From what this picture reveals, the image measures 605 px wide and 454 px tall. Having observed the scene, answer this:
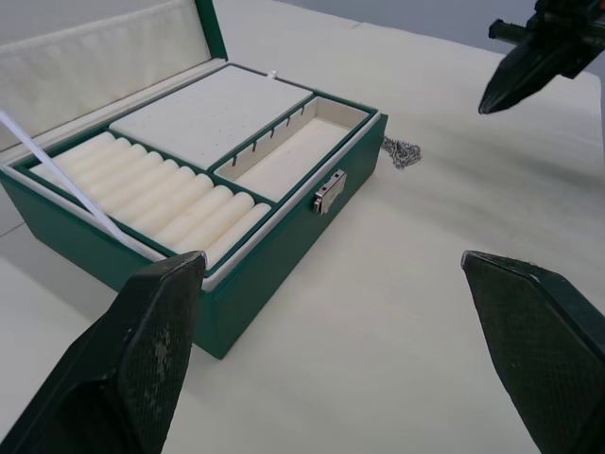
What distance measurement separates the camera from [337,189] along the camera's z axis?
0.239 meters

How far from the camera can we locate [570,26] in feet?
0.797

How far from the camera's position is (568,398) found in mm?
62

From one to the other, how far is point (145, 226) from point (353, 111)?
7.55 inches

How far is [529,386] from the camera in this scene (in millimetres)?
72

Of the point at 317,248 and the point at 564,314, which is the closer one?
the point at 564,314

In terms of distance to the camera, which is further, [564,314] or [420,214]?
[420,214]

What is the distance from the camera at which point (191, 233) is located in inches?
7.42

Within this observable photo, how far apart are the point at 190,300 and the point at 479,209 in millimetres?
288

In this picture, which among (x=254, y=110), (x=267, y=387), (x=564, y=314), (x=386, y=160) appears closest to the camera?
(x=564, y=314)

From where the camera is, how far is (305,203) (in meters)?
0.216

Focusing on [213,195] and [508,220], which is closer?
[213,195]

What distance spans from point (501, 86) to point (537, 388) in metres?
0.245

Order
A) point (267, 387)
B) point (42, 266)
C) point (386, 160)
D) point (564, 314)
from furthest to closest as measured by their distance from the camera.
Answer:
point (386, 160), point (42, 266), point (267, 387), point (564, 314)

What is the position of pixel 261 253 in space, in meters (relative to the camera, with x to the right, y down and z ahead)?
(-0.021, 0.014, 0.189)

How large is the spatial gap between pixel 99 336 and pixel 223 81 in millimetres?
293

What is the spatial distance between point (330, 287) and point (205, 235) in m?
0.097

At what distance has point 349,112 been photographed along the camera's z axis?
0.306 metres

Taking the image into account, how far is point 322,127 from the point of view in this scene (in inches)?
12.36

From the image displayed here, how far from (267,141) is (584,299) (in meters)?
0.230

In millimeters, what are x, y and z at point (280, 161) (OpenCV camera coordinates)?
(-15, -47, 269)

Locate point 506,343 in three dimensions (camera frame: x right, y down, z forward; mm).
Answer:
(45, 26, 81)

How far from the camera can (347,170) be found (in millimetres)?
265
